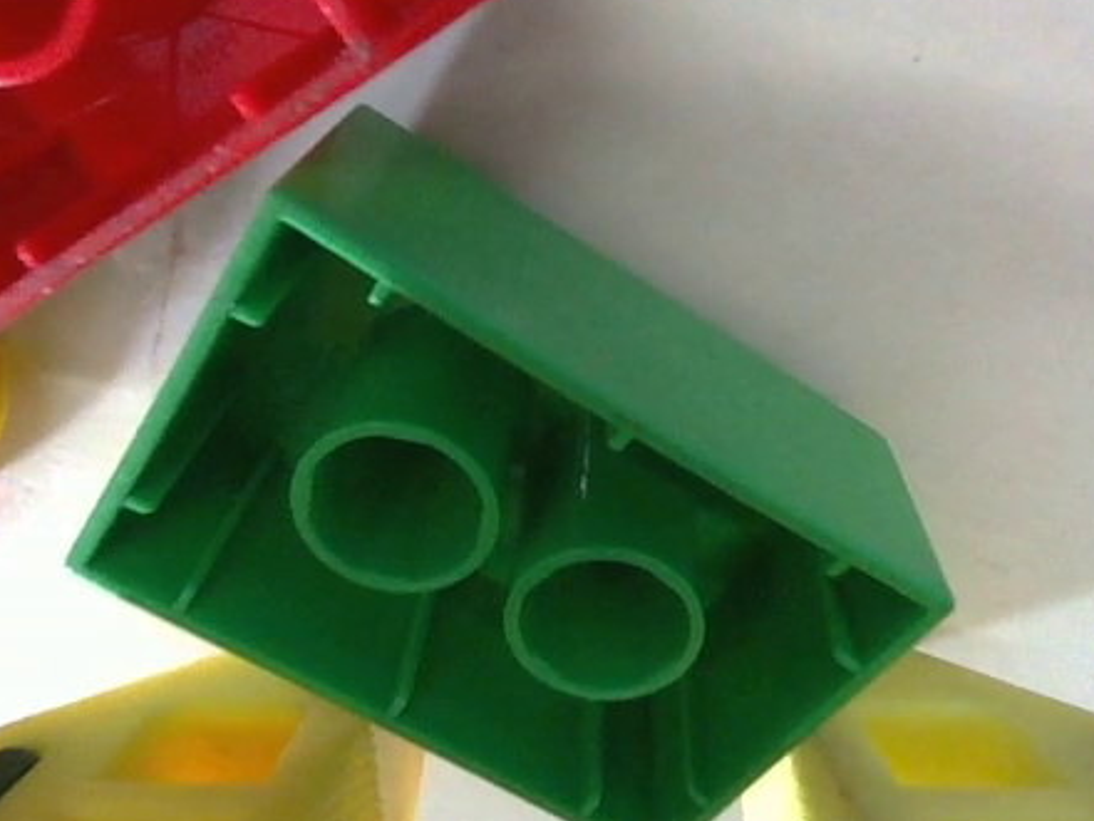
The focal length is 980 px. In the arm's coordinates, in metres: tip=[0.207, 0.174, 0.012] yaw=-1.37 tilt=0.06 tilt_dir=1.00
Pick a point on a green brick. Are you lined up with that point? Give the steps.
Green brick: at (442, 546)
Where the gripper would land: (582, 648)
Offset right in the picture ~ -0.009 m
Offset up in the picture ~ 0.027 m
Picture right, in the arm's axes = (cos(yaw), sin(yaw)) = (cos(-1.37), sin(-1.37)) = (0.199, -0.980)
Picture up, in the arm's axes = (-sin(yaw), cos(yaw)) = (0.980, 0.199)
Move = offset right * picture right + offset up * picture up = -0.009 * (0.199, -0.980) + 0.027 * (0.980, 0.199) = (0.025, 0.014) m
Target = tip + move = (0.207, 0.174) + (0.025, 0.014) = (0.232, 0.188) m
Length of the move = sqrt(0.025**2 + 0.014**2) = 0.029 m
Lined up (within 0.02 m)? 0.029 >= 0.02, so no
